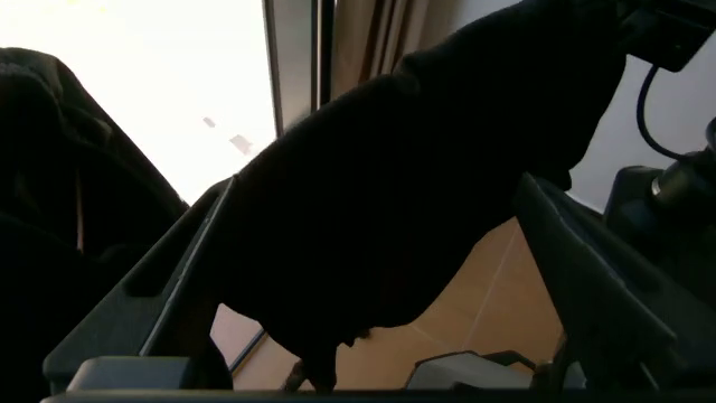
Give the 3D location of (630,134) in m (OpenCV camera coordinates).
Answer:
(0.911, -0.230, 1.171)

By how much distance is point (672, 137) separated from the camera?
1.102 m

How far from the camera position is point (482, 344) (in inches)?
48.51

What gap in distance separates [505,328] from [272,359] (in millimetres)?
811

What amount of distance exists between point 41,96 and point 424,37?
126.7cm

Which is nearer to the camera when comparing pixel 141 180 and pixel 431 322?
pixel 141 180

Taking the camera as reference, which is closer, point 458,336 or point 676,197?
point 676,197

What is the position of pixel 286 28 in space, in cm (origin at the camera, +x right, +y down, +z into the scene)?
(-18.2, -47.4, 96.4)

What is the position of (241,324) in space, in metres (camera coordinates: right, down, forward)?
(-0.391, 0.414, 1.241)

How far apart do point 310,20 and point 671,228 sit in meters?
0.862

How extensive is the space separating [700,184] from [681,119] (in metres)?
0.851

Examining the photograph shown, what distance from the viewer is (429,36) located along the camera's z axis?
130.1 cm

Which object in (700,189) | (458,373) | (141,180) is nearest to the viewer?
(141,180)

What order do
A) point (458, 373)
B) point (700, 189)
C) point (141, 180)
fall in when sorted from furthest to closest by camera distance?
point (458, 373) > point (700, 189) > point (141, 180)

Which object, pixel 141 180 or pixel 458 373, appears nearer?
pixel 141 180

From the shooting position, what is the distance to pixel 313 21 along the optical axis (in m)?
0.930

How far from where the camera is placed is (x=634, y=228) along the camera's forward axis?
0.489 m

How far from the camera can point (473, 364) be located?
97.5cm

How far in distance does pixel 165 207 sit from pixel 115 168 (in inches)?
2.04

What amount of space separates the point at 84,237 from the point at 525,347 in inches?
51.82

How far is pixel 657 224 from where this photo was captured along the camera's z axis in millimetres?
488

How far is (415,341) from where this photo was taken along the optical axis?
48.43 inches

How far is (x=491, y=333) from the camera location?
125.4 cm
